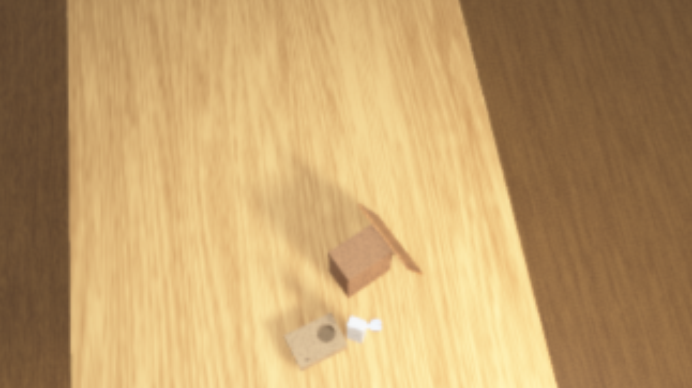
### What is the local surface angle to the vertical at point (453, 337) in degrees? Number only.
90

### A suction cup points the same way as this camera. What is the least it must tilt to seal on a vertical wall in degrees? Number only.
65

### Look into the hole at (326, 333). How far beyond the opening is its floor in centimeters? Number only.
2.6

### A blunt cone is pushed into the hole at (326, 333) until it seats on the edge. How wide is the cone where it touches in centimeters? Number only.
3.1

